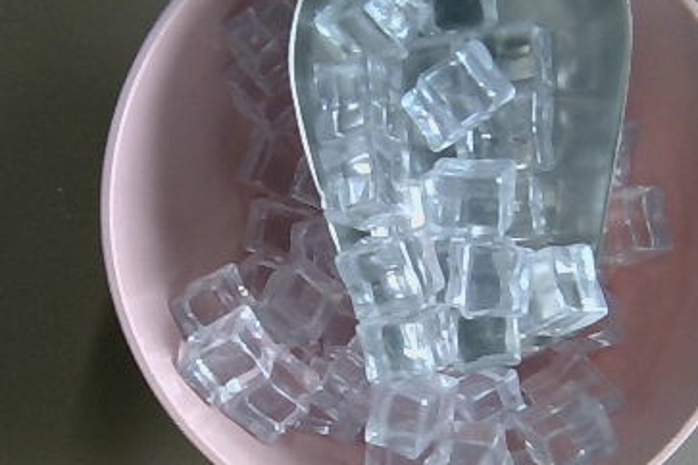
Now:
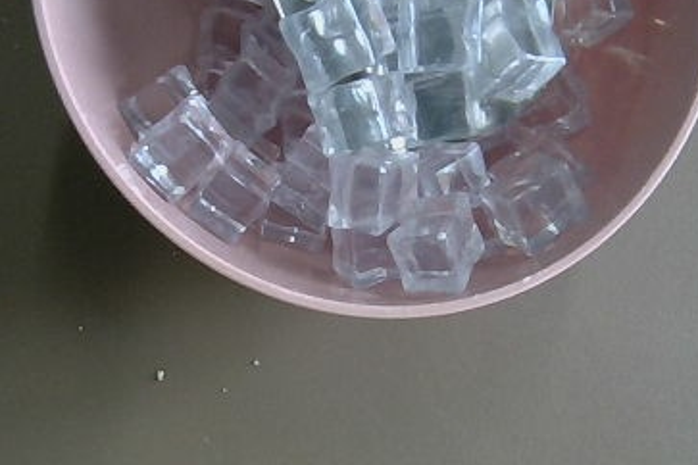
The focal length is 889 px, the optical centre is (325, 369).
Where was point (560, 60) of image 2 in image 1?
[602, 309]
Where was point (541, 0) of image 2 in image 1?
[586, 249]
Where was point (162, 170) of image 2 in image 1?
[205, 370]
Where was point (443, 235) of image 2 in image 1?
out of view
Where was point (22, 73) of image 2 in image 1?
[70, 240]
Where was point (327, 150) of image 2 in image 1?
[370, 373]
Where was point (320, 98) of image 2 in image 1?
[367, 323]
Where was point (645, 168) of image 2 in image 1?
[677, 414]
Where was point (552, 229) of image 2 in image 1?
[583, 457]
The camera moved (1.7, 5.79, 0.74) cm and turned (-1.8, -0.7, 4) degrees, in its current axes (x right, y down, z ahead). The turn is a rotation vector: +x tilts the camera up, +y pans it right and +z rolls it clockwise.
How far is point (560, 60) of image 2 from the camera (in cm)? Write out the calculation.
Same point in image 1: (602, 309)
Lens distortion: small
Without the rotation = (602, 309) rotated by (1.8, 0.7, -4) degrees = (609, 261)
Shift in y = 261 - 60 = 201 px
Pixels from centre = 261 - 369 = -108 px
Depth = (focal length * move down - pixels from centre * move ahead) / shift = (889 * 5.79 - (-108) * 0.74) / 201 = (5147.31 - (-79.92)) / 201 = 5227.23 / 201 = 26.0 cm
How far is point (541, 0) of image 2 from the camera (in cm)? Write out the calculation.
Same point in image 1: (586, 249)
Lens distortion: small
Without the rotation = (586, 249) rotated by (1.8, 0.7, -4) degrees = (589, 201)
Shift in y = 201 - 0 = 201 px
Pixels from centre = 201 - 369 = -168 px
Depth = (focal length * move down - pixels from centre * move ahead) / shift = (889 * 5.79 - (-168) * 0.74) / 201 = (5147.31 - (-124.32)) / 201 = 5271.63 / 201 = 26.2 cm
